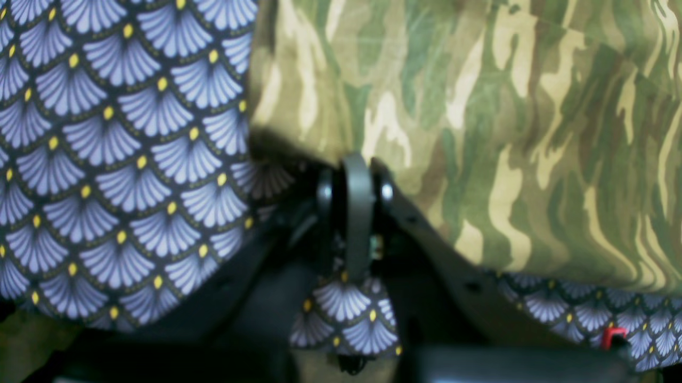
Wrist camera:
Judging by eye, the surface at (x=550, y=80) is 159 millimeters from the camera.
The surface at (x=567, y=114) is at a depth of 164 millimeters.
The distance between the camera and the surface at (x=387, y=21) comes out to 146 millimeters.
